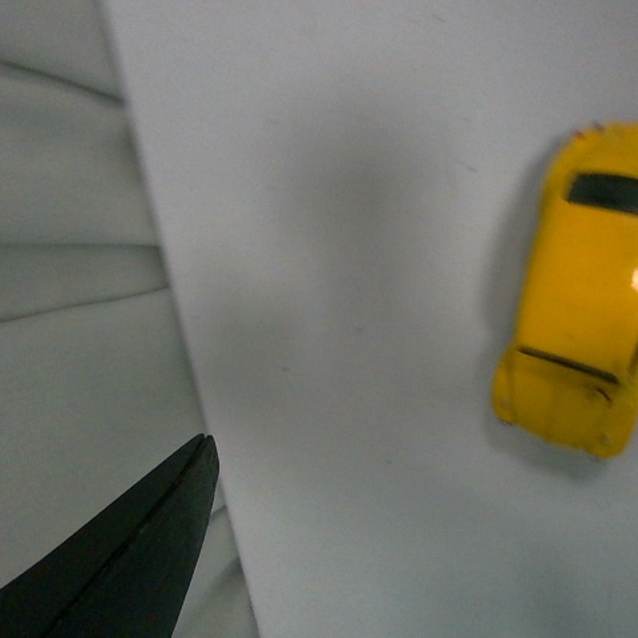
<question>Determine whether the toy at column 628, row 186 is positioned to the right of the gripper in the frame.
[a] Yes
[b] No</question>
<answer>[a]</answer>
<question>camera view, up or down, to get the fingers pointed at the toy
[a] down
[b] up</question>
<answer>[b]</answer>
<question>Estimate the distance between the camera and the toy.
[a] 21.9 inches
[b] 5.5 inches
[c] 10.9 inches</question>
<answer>[b]</answer>
